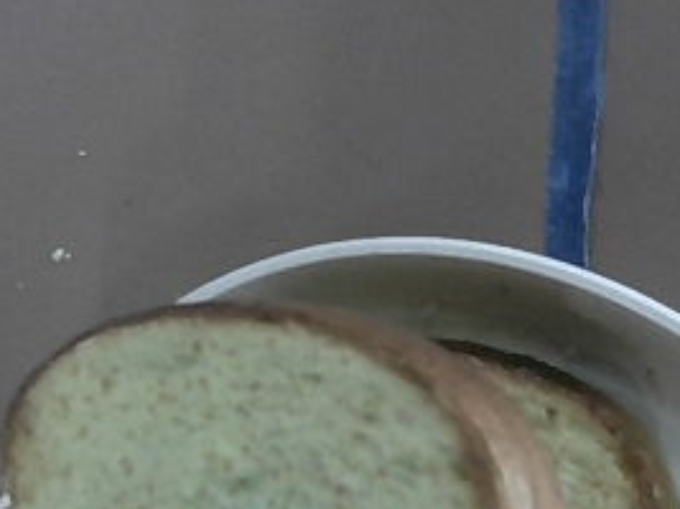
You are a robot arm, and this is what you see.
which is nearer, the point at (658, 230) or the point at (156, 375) point at (156, 375)
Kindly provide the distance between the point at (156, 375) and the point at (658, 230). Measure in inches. 4.2
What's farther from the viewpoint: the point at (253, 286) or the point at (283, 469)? point at (253, 286)
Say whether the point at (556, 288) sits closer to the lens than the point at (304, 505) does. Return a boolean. false
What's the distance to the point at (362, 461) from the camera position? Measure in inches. 5.8
